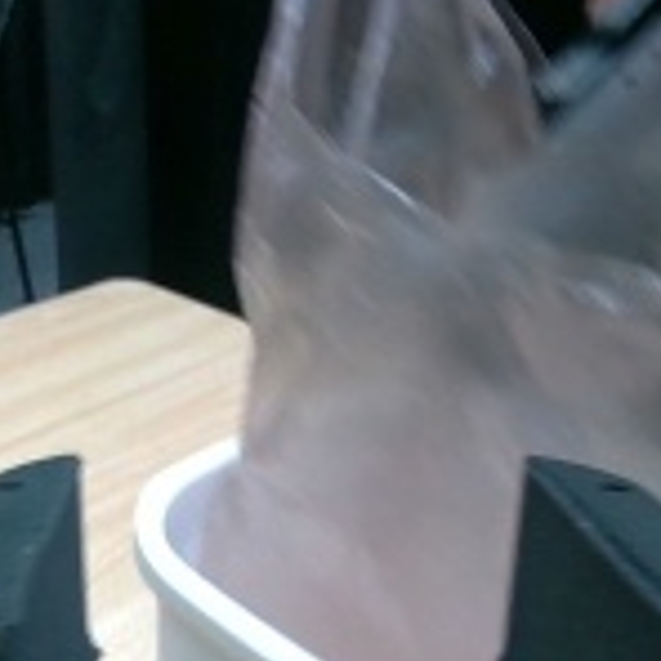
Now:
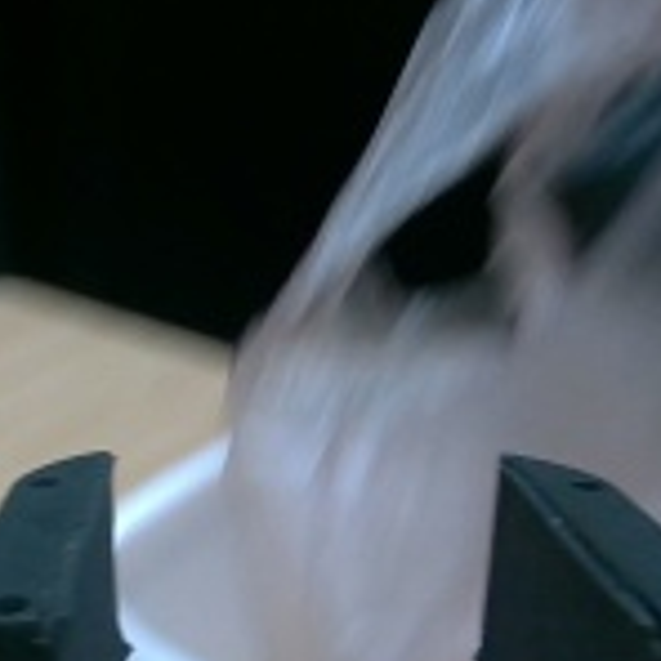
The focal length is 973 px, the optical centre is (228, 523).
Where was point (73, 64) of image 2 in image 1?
[219, 71]
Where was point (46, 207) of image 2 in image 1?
[184, 207]
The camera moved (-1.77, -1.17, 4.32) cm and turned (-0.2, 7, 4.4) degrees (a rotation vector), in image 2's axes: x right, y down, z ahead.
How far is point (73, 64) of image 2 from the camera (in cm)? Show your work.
Same point in image 1: (219, 71)
Lens distortion: small
Without the rotation = (219, 71) rotated by (0.2, -7, -4.4) degrees = (64, 69)
Shift in x = 64 - 73 = -9 px, too small to triangulate
Estimated depth ≈ 141.4 cm
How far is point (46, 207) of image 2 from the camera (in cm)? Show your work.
Same point in image 1: (184, 207)
Lens distortion: small
Without the rotation = (184, 207) rotated by (0.2, -7, -4.4) degrees = (39, 208)
Shift in x = 39 - 46 = -7 px, too small to triangulate
Estimated depth ≈ 154.8 cm
